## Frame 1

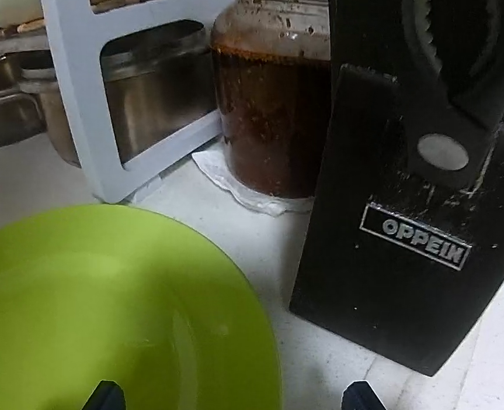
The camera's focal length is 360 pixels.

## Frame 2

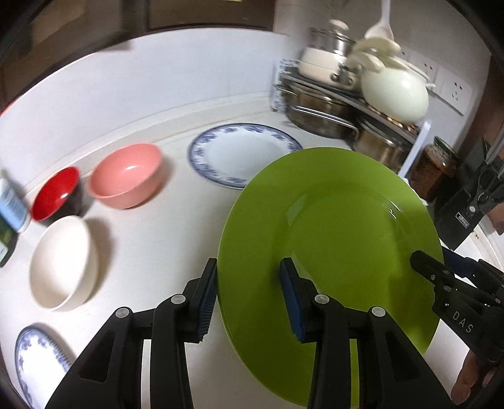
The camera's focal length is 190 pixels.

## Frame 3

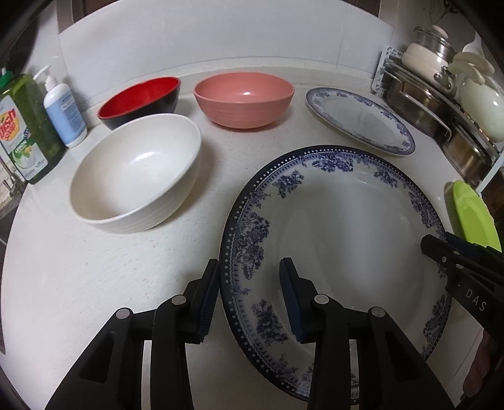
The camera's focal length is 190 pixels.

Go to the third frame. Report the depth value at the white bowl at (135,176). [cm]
about 17.4 centimeters

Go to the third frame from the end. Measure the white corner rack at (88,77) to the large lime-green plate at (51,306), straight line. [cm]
about 11.7 centimeters

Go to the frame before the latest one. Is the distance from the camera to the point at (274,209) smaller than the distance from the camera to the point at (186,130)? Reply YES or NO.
YES

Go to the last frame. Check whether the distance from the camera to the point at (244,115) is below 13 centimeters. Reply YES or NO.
NO

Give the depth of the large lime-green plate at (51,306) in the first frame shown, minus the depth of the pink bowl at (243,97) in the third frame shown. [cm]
-8.3 centimeters

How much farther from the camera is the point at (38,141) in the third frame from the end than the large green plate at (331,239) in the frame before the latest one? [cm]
16.5 centimeters

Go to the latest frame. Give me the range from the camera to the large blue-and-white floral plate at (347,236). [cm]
about 13.6 centimeters

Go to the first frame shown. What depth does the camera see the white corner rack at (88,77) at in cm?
about 15.9 centimeters

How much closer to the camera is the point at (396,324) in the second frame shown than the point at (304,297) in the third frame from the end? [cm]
10.4 centimeters

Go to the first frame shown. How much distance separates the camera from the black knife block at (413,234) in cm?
about 11.6 centimeters

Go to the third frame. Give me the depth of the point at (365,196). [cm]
about 15.1 centimeters

